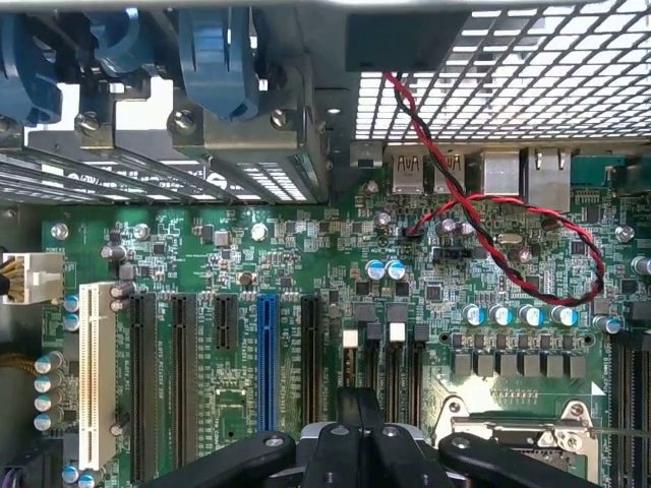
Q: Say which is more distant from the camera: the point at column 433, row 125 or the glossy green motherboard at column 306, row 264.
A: glossy green motherboard at column 306, row 264
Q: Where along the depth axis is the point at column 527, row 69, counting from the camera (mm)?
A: 92
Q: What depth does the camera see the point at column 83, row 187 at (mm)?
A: 149
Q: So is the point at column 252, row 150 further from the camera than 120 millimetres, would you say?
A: no
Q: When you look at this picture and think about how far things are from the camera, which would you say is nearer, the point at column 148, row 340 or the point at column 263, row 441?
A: point at column 263, row 441
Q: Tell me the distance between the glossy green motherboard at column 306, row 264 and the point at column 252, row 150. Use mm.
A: 113
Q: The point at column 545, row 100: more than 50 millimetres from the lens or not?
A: yes
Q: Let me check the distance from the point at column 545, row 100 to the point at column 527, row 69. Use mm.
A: 24
